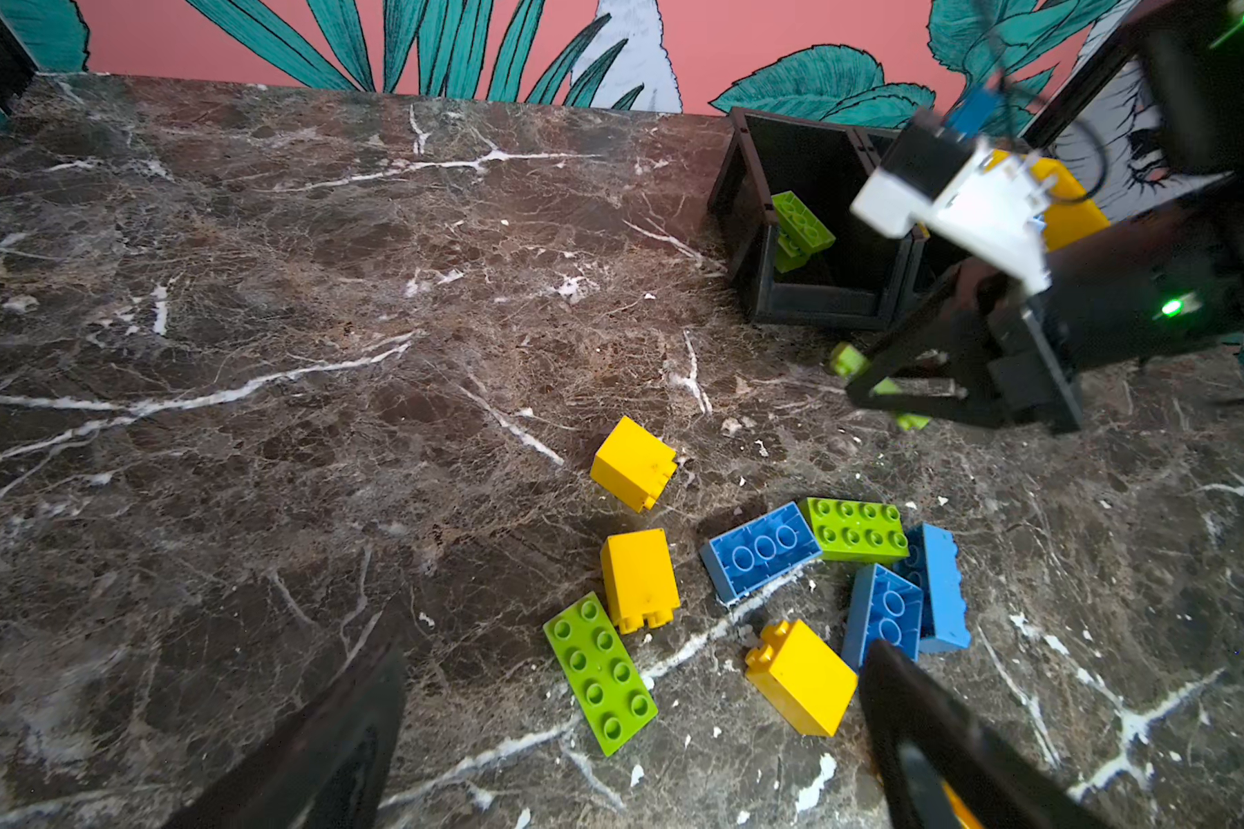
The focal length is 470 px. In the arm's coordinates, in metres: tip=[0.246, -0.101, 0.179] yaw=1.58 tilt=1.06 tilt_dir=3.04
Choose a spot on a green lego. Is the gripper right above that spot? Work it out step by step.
Green lego: at (606, 683)
Where the gripper would land: (555, 704)
Error right in the image ≈ 0.023 m
Error up in the image ≈ 0.008 m
Image right, in the arm's axes = (cos(yaw), sin(yaw)) = (cos(1.58), sin(1.58)) = (-0.009, 1.000)
Image up, in the arm's axes = (-sin(yaw), cos(yaw)) = (-1.000, -0.009)
Move = error right · image right + error up · image up = 0.023 · (-0.009, 1.000) + 0.008 · (-1.000, -0.009) = (-0.008, 0.023) m
Goal = tip + move = (0.246, -0.101) + (-0.008, 0.023) = (0.238, -0.078) m
Length of the move = √((-0.008)² + 0.023²) = 0.024 m
Lined up (within 0.02 m)? 0.024 ≥ 0.02, so no
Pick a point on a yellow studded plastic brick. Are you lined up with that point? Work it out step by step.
Yellow studded plastic brick: at (634, 468)
Where the gripper would land: (555, 704)
Error right in the image ≈ 0.034 m
Error up in the image ≈ 0.109 m
Image right, in the arm's axes = (cos(yaw), sin(yaw)) = (cos(1.58), sin(1.58)) = (-0.009, 1.000)
Image up, in the arm's axes = (-sin(yaw), cos(yaw)) = (-1.000, -0.009)
Move = error right · image right + error up · image up = 0.034 · (-0.009, 1.000) + 0.109 · (-1.000, -0.009) = (-0.109, 0.033) m
Goal = tip + move = (0.246, -0.101) + (-0.109, 0.033) = (0.137, -0.068) m
Length of the move = √((-0.109)² + 0.033²) = 0.114 m
Lined up (within 0.02 m)? 0.114 ≥ 0.02, so no
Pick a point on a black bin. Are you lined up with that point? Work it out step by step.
Black bin: at (859, 283)
Where the gripper would land: (555, 704)
Error right in the image ≈ 0.236 m
Error up in the image ≈ 0.288 m
Image right, in the arm's axes = (cos(yaw), sin(yaw)) = (cos(1.58), sin(1.58)) = (-0.009, 1.000)
Image up, in the arm's axes = (-sin(yaw), cos(yaw)) = (-1.000, -0.009)
Move = error right · image right + error up · image up = 0.236 · (-0.009, 1.000) + 0.288 · (-1.000, -0.009) = (-0.290, 0.233) m
Goal = tip + move = (0.246, -0.101) + (-0.290, 0.233) = (-0.044, 0.132) m
Length of the move = √((-0.290)² + 0.233²) = 0.372 m
Lined up (within 0.02 m)? 0.372 ≥ 0.02, so no
